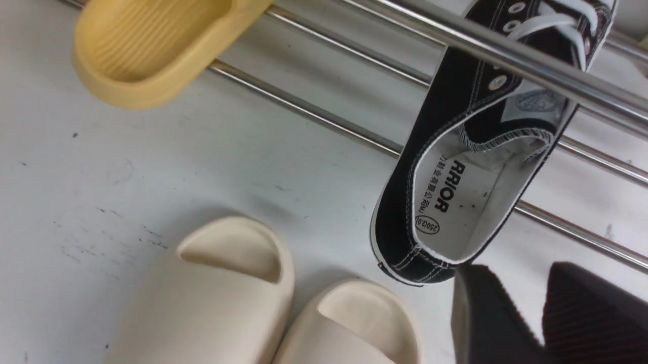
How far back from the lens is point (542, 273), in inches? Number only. 15.2
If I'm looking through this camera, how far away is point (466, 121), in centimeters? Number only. 27.1
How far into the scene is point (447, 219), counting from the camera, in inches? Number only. 11.5
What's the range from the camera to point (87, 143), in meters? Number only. 0.392
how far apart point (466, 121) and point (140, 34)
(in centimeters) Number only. 23.9
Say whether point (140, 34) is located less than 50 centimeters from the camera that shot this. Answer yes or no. yes
